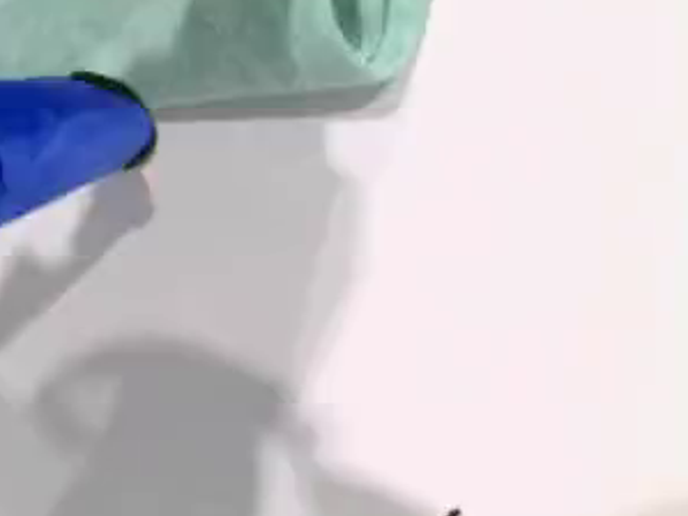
Measured from the camera, the point at 463,162 is 9.1cm away.
Seen from the camera, the point at 564,346 lies at a depth of 8.7cm.
The z-distance from the camera to the point at 629,10 is 8.5cm.
Straight-line distance, the point at 587,231 to the point at 629,10: 2.0cm.
In camera coordinates, the point at 587,231 has a depth of 8.6cm.
